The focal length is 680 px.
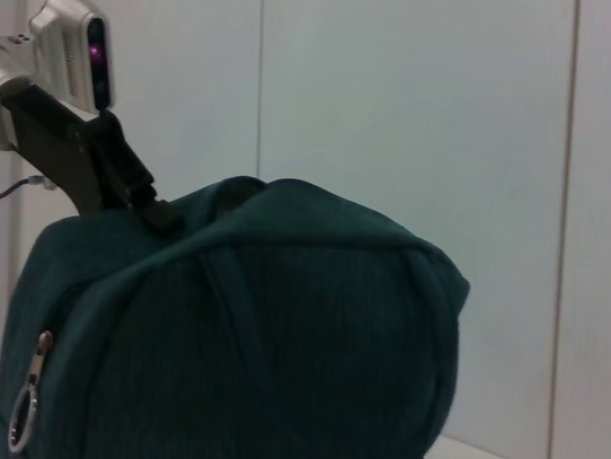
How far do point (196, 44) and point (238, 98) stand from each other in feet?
0.336

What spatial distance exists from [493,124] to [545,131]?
43 mm

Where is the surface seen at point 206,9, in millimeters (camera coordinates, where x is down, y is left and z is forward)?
(-252, 113, 790)

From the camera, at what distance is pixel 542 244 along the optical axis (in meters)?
0.514

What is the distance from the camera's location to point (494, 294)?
54.5 centimetres

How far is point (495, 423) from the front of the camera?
0.554 metres

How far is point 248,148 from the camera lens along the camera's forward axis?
29.34 inches

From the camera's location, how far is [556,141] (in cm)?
49.8

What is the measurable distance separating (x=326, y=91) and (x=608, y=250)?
0.303m

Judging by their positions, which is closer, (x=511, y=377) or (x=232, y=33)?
(x=511, y=377)

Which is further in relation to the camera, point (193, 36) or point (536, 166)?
point (193, 36)

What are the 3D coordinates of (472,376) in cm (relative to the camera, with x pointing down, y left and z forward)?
(12.2, -13.9, 56.4)

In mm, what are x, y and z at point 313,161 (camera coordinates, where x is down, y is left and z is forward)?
(-67, -8, 674)

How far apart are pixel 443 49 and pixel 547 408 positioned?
299 mm

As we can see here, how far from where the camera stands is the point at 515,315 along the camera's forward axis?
21.06 inches

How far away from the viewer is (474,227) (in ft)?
1.814

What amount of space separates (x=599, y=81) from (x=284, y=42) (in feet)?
1.087

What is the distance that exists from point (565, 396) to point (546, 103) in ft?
0.727

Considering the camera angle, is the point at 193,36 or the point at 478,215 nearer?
the point at 478,215

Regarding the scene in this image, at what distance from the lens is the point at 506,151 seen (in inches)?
20.75

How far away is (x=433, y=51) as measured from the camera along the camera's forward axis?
567mm
